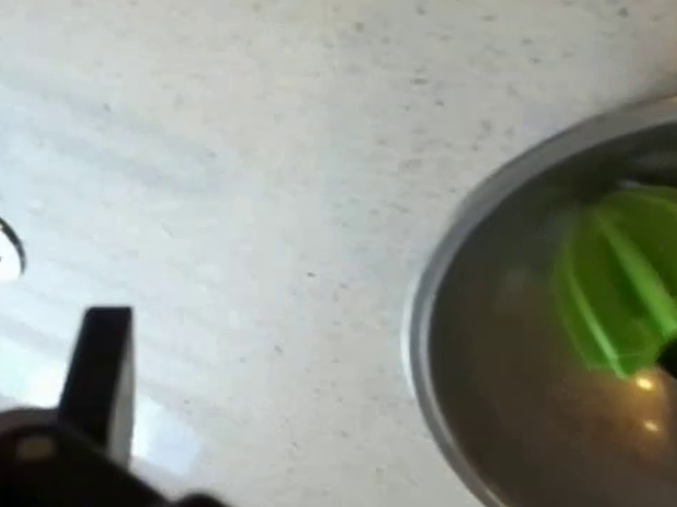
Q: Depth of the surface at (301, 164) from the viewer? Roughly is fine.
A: 38 centimeters
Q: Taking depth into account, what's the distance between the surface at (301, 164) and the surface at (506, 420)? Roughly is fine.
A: 12 centimeters
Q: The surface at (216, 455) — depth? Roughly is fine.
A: 51 centimeters
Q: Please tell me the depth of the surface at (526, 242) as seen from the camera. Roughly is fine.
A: 34 centimeters
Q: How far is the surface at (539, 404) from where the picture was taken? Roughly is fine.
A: 36 centimeters
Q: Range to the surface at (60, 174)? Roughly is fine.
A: 43 centimeters
